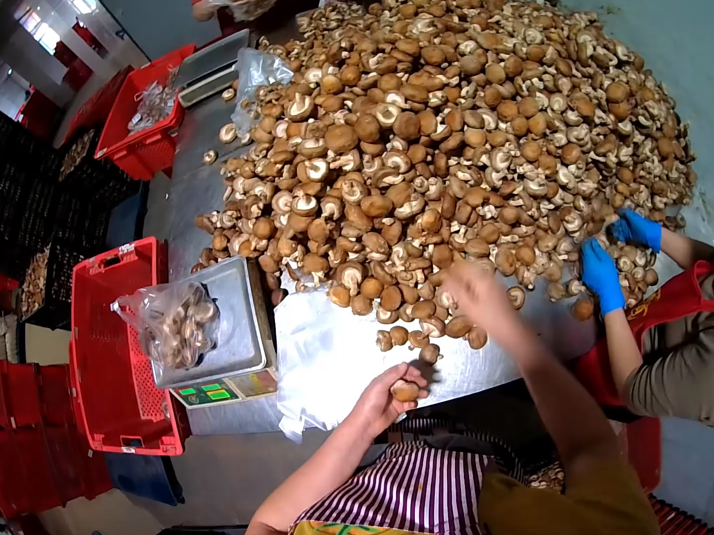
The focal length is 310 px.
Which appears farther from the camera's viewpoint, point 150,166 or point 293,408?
point 150,166

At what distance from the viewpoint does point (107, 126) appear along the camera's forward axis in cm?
87.7

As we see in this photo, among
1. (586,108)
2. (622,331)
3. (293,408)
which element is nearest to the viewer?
(622,331)

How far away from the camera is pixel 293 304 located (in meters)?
0.62

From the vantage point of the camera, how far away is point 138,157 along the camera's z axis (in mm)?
1021

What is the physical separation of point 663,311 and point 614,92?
18.88 inches

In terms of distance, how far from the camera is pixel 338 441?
41.2 centimetres

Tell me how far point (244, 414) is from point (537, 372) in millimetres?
646

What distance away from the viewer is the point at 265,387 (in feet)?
2.06

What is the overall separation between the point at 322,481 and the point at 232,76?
1.21 m

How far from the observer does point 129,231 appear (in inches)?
68.06

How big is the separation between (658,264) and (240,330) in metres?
1.17

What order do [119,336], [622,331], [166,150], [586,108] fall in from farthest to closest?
1. [119,336]
2. [166,150]
3. [586,108]
4. [622,331]

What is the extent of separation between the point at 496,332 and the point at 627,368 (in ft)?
0.90

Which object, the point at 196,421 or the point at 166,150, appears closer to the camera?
the point at 196,421

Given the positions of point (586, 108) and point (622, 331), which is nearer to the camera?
point (622, 331)

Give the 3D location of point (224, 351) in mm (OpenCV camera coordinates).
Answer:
(-286, 177, 603)

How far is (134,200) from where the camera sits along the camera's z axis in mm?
1771

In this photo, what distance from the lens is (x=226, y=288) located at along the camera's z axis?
25.16 inches

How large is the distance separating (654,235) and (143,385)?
5.424 feet

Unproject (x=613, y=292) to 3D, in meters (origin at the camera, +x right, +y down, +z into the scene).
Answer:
(0.477, 0.040, 0.424)

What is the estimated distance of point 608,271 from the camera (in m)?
0.44

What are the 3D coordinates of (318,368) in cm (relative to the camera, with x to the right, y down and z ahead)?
(-8.3, 21.1, 61.7)
